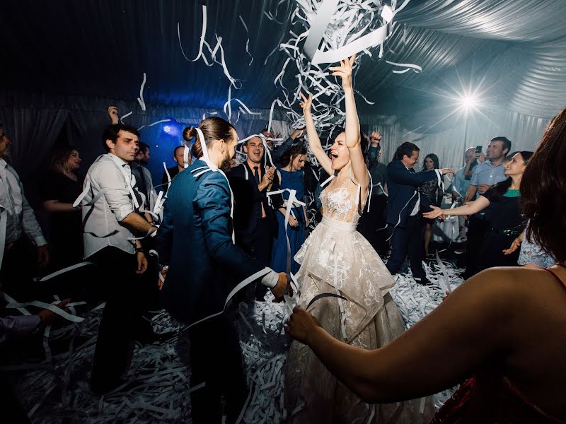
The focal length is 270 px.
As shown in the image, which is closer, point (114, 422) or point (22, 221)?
point (114, 422)

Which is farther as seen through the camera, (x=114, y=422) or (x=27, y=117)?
(x=27, y=117)

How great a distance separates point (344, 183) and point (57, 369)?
10.3 feet

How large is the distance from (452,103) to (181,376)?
957 cm

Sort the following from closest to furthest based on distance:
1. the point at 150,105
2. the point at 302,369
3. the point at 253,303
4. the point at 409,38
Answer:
1. the point at 302,369
2. the point at 253,303
3. the point at 409,38
4. the point at 150,105

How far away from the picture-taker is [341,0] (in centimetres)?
190

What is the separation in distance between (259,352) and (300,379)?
97 centimetres

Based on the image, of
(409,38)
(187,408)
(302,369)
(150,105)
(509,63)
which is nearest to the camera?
(302,369)

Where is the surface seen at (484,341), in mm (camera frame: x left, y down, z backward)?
(-459, 295, -584)

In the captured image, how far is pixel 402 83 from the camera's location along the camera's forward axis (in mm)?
6560

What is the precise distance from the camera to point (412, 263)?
4.34 meters

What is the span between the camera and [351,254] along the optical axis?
2.18 meters

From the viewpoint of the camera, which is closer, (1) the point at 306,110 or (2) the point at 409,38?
(1) the point at 306,110

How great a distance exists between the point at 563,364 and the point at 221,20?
444cm

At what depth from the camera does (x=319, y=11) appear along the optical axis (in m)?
1.42

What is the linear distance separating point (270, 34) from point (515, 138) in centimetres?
698

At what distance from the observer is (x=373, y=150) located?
5.15 meters

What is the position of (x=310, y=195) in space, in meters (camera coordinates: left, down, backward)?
(-0.57, -0.33, -5.30)

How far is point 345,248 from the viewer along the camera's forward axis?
221 centimetres

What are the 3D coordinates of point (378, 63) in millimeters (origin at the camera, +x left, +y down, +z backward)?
(-1900, -2930, -5169)

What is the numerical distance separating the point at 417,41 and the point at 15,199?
613cm

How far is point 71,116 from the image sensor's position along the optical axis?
272 inches

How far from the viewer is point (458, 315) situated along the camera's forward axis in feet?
1.91
